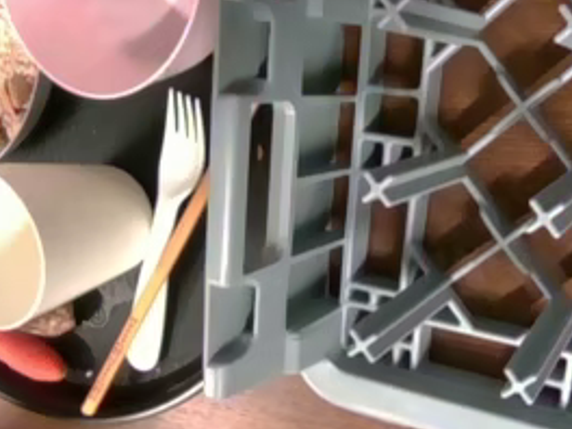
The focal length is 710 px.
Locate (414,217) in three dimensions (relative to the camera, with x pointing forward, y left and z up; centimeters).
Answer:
(29.9, -5.6, -0.1)

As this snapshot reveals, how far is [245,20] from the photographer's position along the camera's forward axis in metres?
0.236

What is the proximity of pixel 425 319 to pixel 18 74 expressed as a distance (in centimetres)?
27.1

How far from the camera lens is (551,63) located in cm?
27.1

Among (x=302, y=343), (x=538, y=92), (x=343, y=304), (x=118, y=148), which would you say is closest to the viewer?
(x=538, y=92)

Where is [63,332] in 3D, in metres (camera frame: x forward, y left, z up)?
(0.444, 0.131, -0.072)

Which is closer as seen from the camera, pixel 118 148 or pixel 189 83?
pixel 189 83

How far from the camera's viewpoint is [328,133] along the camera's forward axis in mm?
297

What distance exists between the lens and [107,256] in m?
0.362

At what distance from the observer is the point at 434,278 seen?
286 mm

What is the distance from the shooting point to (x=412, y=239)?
0.299m

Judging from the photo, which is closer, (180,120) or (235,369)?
(235,369)

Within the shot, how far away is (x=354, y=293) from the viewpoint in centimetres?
31.9

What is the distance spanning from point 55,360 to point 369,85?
10.36 inches

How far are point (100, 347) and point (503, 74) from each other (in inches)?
11.26

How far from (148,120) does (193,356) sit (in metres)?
0.128

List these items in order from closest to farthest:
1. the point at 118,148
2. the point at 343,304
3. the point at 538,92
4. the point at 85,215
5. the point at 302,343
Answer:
the point at 538,92, the point at 302,343, the point at 343,304, the point at 85,215, the point at 118,148

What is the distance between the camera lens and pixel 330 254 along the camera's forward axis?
31.8cm

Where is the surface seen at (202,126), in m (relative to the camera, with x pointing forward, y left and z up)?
(0.360, 0.040, 0.043)

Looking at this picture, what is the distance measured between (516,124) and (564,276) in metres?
0.067

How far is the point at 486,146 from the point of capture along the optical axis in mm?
288

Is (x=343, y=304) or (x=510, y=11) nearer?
(x=510, y=11)

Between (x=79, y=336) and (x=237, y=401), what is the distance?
112mm
